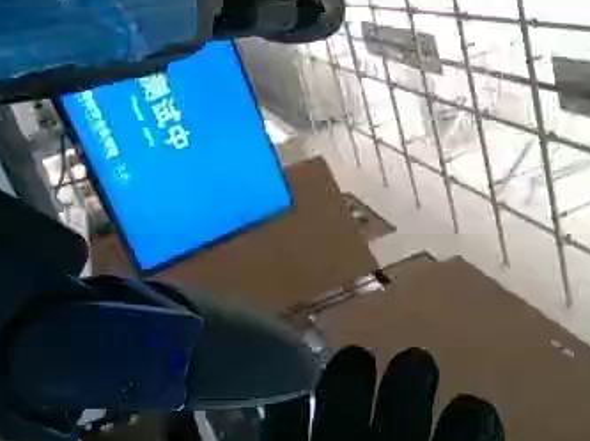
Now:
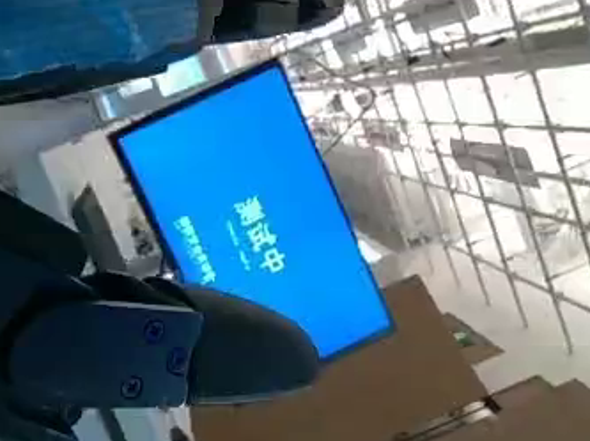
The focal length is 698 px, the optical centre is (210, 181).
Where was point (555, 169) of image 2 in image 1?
[459, 56]
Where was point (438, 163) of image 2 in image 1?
[348, 47]
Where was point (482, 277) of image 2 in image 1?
[382, 158]
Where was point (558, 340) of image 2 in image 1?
[446, 219]
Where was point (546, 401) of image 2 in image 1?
[431, 275]
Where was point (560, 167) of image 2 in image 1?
[464, 55]
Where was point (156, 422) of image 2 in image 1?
hidden
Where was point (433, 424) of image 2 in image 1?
[327, 295]
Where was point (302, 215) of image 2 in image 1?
[209, 92]
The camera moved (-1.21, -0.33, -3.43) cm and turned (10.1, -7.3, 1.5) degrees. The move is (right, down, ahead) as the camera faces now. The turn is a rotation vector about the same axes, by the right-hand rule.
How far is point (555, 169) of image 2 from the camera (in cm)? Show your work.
Same point in image 1: (459, 56)
Lens distortion: small
Without the rotation = (459, 56) rotated by (-10.1, 7.3, -1.5) degrees = (557, 169)
Shift in x = 557 − 555 = 2 px, too small to triangulate
Depth ≈ 402.8 cm
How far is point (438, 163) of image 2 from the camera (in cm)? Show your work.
Same point in image 1: (348, 47)
Lens distortion: small
Without the rotation = (348, 47) rotated by (-10.1, 7.3, -1.5) degrees = (438, 165)
Shift in y = 165 − 163 = 2 px, too small to triangulate
Depth ≈ 518.3 cm
